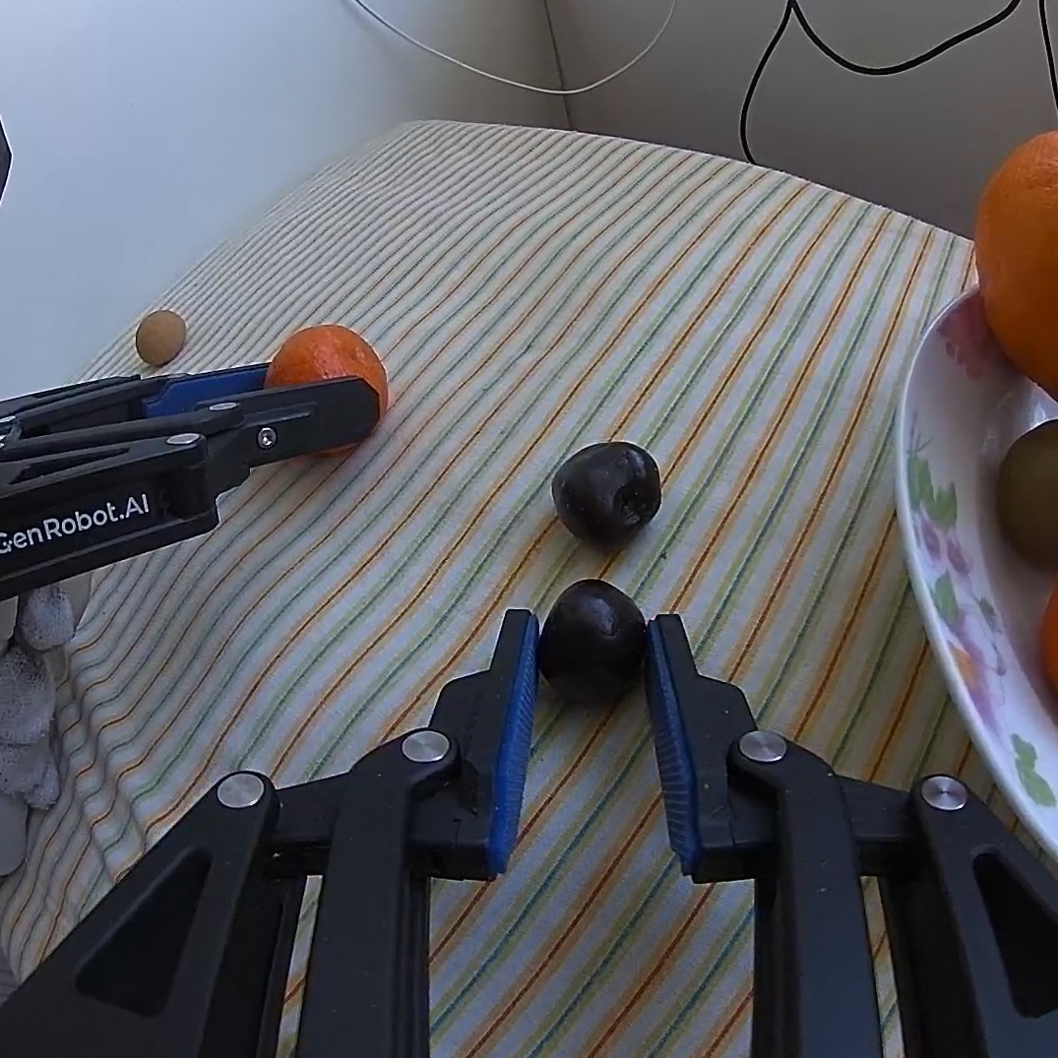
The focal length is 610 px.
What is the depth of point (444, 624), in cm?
13.4
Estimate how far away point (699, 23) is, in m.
0.337
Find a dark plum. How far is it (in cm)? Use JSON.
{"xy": [593, 642], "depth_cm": 10.9}
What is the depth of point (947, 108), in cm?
28.4
